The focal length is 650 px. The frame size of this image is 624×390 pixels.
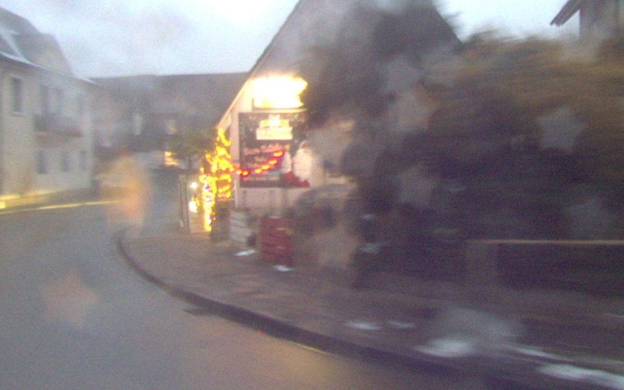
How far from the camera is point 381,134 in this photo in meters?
7.64

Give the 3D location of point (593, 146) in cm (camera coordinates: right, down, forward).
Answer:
(268, -44, 590)

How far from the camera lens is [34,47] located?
1381 inches

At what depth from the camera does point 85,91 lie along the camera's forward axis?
41.1 meters

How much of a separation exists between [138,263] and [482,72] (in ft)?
25.8

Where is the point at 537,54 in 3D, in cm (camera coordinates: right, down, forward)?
(226, -136, 622)

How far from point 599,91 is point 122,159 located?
4539 cm

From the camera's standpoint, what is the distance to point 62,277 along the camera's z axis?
1084cm

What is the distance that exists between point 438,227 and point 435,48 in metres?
2.07

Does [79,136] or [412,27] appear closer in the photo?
[412,27]

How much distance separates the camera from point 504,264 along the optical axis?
7147 millimetres

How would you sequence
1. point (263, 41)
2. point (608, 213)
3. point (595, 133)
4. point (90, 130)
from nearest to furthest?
point (595, 133), point (608, 213), point (263, 41), point (90, 130)

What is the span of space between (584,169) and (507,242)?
118cm

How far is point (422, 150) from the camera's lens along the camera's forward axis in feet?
24.8

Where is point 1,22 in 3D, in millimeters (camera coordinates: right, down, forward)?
(-16682, -9098, 36246)

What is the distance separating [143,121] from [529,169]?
53.5 metres

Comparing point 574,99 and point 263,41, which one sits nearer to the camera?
point 574,99

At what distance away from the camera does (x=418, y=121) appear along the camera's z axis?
24.0 ft

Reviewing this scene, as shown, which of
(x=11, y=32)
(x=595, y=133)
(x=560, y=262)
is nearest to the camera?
(x=595, y=133)

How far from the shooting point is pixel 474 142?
22.7ft

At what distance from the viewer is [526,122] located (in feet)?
20.6

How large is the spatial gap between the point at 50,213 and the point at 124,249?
553 inches

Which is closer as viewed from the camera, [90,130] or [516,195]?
[516,195]
